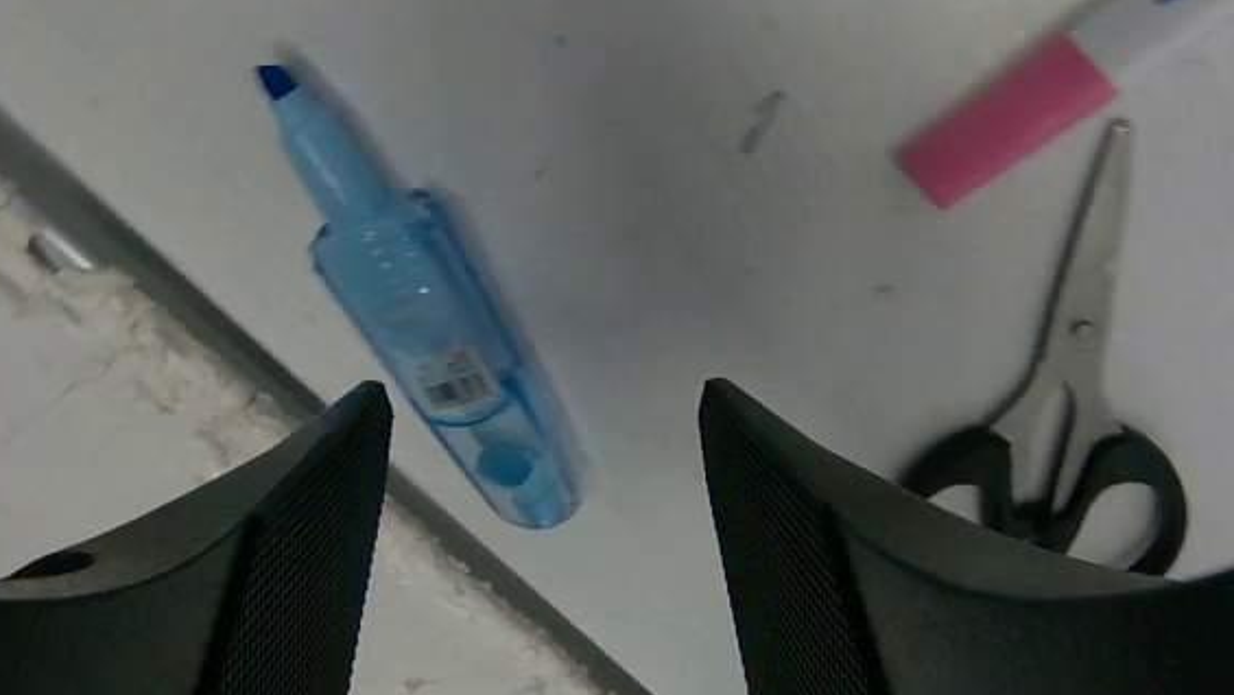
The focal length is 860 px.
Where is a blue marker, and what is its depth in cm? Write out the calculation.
Pixel: (416, 307)
Endpoints: (358, 332), (470, 252)
Apparent span = √((470 - 358)² + (332 - 252)²) = 138 px
Physical span ≈ 2.7 cm
Distance from the camera = focal length · physical span / apparent span = 860 · 2.7 / 138 = 16.8 cm
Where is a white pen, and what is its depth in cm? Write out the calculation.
Pixel: (1060, 62)
Endpoints: (1064, 33), (1112, 98)
Apparent span = √((1112 - 1064)² + (98 - 33)²) = 81 px
Physical span ≈ 1.2 cm
Distance from the camera = focal length · physical span / apparent span = 860 · 1.2 / 81 = 12.7 cm
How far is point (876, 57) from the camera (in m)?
0.137
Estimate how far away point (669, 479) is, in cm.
19.3
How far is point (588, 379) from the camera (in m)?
0.180
